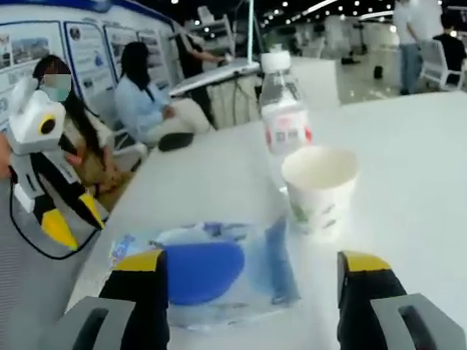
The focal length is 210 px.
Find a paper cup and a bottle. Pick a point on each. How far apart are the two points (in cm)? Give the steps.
Paper cup: at (320, 175), depth ≈ 17.6 cm
Bottle: at (284, 110), depth ≈ 22.4 cm
Gap in the image plane ≈ 7.0 cm
Depth gap = 22.4 − 17.6 = 4.8 cm
Distance = √(gap in the image plane² + depth gap²) = √(7.0² + 4.8²) = 8.5 cm
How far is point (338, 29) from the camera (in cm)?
402.1
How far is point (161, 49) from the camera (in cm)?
367.4
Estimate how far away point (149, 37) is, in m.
3.114
